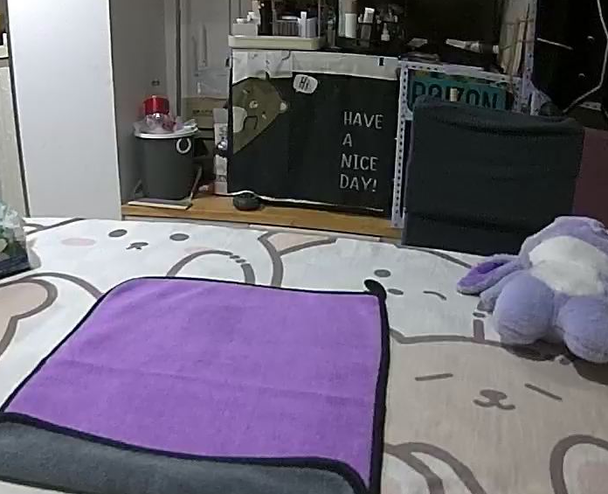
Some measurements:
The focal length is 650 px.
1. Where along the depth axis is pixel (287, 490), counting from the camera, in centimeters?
38.9cm
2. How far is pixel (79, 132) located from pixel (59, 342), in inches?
78.1in
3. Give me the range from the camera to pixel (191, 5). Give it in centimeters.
258.3cm
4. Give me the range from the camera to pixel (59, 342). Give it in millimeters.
565mm
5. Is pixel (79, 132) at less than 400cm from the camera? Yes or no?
yes
